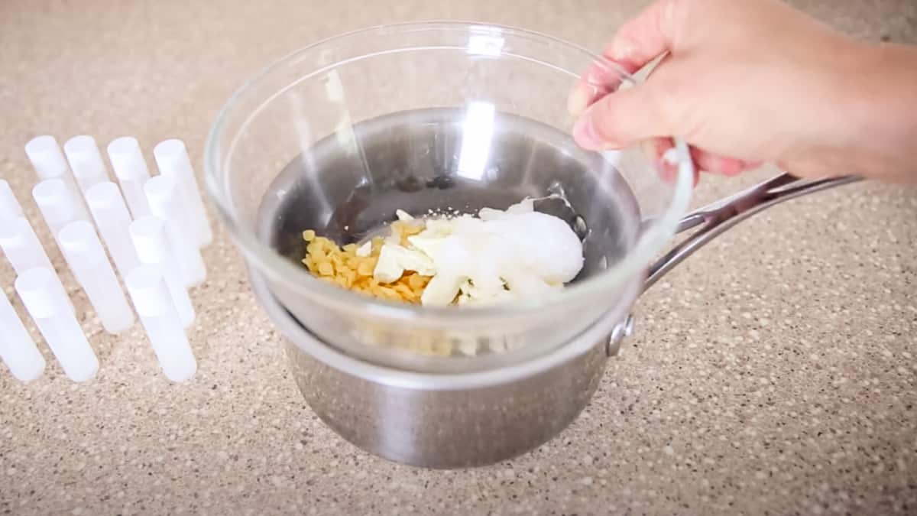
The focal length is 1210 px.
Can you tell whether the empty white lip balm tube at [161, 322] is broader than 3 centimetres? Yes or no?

no

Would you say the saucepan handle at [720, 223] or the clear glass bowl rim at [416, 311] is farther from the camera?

the saucepan handle

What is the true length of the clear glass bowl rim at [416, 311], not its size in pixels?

18.7 centimetres

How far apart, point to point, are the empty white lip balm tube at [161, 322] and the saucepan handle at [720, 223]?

26.1 centimetres

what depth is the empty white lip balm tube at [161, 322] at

56.8 centimetres

